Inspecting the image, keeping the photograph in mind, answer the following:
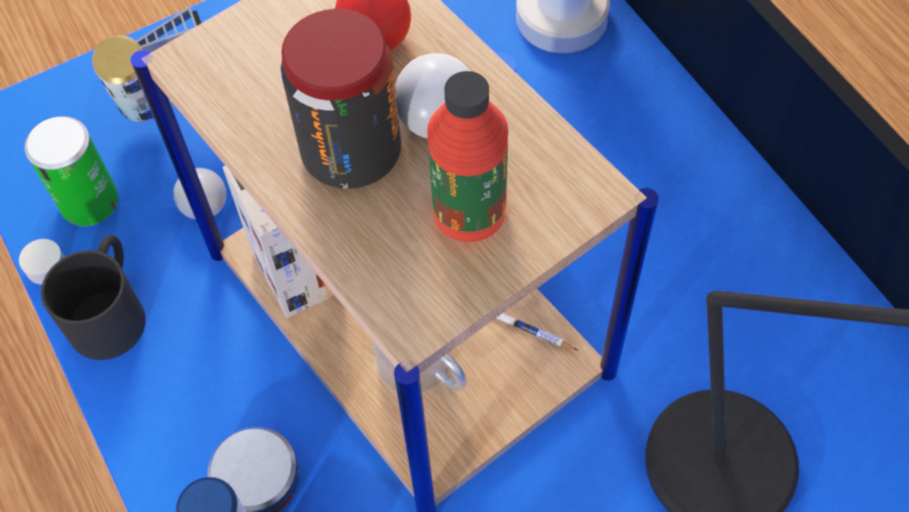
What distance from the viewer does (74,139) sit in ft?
3.972

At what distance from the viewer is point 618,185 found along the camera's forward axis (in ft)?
3.010

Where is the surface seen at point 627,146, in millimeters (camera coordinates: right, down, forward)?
(198, -125, 1338)

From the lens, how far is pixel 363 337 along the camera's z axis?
120.7cm

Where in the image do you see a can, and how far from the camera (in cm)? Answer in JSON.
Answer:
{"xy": [72, 171], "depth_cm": 120.9}

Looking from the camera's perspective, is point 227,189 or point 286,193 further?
point 227,189

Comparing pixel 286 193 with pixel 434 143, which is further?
pixel 286 193

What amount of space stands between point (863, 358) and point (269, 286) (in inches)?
24.41

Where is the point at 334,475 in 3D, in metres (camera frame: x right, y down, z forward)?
(-0.118, 0.216, 1.153)

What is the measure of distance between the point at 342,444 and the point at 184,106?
388mm

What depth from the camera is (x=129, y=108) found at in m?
1.283

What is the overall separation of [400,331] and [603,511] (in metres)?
0.378

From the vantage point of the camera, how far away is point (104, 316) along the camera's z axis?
3.781 ft

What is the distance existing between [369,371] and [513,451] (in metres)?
0.166

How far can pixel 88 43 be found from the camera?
2550 millimetres

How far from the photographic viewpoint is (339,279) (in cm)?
88.2

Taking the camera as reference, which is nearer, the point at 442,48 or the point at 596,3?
the point at 442,48

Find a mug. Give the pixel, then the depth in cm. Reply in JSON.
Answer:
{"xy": [89, 296], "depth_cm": 125.2}

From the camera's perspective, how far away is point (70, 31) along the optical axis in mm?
2567
